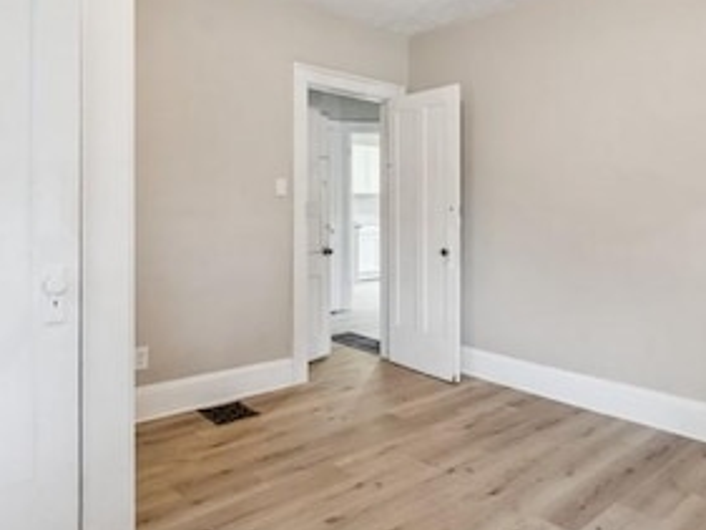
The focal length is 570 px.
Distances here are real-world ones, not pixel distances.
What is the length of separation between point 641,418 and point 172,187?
3066 mm

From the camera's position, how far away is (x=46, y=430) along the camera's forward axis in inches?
81.8

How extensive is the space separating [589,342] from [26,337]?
2875mm

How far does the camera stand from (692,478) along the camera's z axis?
2538 mm

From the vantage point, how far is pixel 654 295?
3.06 m

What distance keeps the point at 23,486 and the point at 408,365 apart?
9.38 ft

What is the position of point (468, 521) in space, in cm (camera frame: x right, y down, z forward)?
(49, 99, 234)

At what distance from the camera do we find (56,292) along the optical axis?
6.64 ft

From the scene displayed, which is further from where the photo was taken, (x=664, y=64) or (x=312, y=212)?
(x=312, y=212)

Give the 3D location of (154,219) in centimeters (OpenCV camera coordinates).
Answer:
(-111, -30, 355)

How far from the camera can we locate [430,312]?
168 inches

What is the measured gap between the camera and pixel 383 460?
291 cm

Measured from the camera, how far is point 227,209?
3.80 metres

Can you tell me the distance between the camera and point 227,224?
150 inches

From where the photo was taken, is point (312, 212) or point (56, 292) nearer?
point (56, 292)

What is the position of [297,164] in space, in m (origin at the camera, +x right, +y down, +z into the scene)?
(-0.34, -0.72, 3.98)

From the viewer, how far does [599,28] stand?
3.15 metres

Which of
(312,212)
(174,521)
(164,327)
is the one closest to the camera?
(174,521)

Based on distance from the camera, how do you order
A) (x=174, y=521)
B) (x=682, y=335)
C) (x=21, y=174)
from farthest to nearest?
(x=682, y=335) → (x=174, y=521) → (x=21, y=174)

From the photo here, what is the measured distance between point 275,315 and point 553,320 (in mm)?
1865

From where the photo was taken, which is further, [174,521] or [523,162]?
[523,162]

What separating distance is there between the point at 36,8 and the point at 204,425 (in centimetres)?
233

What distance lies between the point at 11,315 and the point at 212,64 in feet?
7.15
